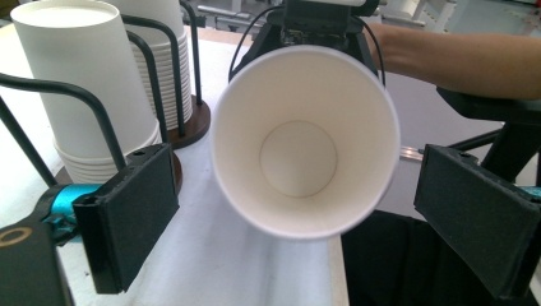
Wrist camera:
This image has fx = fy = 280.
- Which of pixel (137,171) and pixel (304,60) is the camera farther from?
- pixel (304,60)
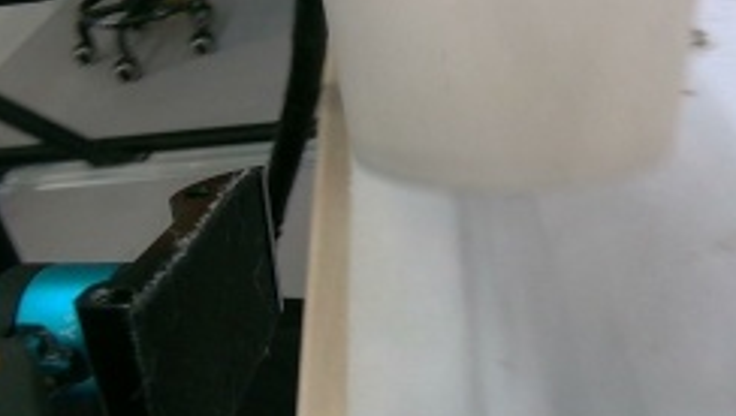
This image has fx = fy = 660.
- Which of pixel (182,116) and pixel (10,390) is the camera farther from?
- pixel (182,116)
